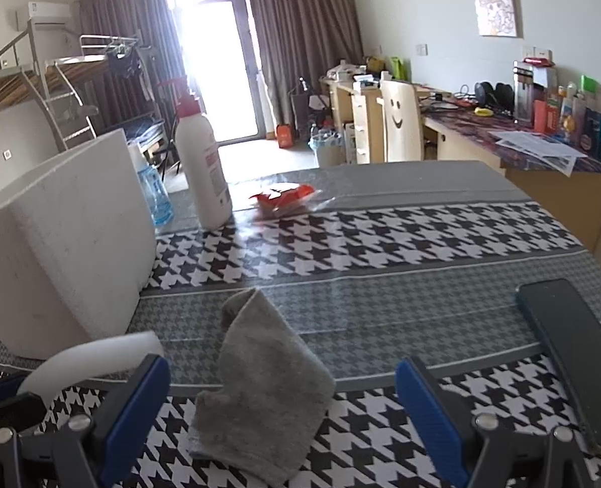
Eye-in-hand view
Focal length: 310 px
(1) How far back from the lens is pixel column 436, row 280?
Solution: Approximately 10.2 in.
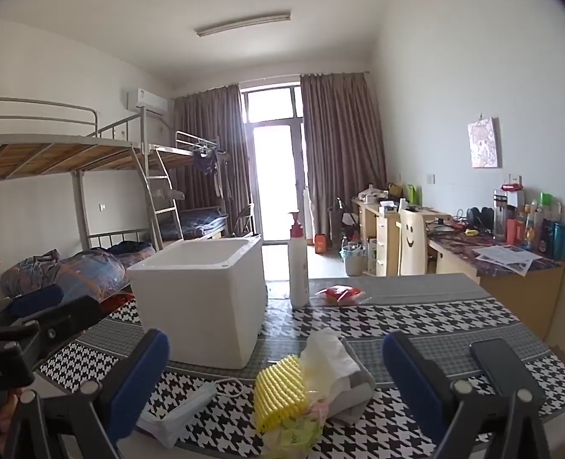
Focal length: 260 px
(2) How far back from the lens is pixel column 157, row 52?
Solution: Approximately 107.2 in.
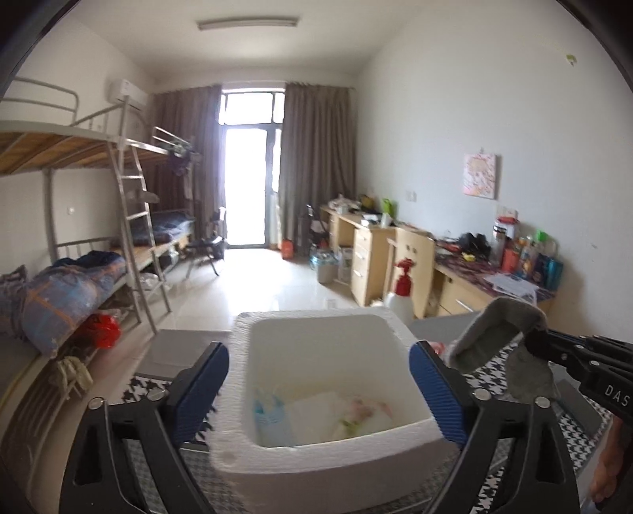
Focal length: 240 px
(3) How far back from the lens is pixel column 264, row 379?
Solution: Approximately 9.3 in.
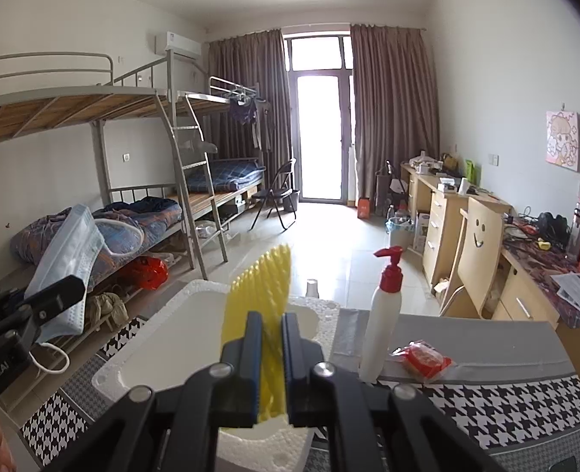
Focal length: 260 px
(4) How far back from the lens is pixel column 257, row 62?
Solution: Approximately 128.8 in.
